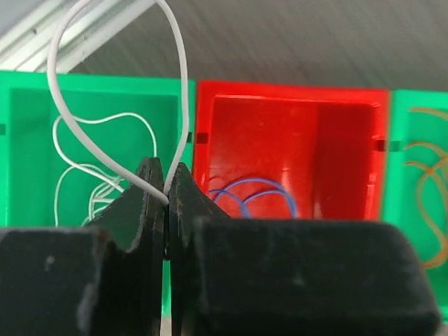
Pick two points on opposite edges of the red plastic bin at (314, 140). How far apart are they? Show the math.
Real size ≈ 11.9 cm
Edge pixels: (194, 145), (384, 156)
Size in the image = √((384 - 194)² + (156 - 145)²) = 190 px
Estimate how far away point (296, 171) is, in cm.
29.6
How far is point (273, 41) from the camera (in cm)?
29.3
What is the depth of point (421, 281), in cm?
3.2
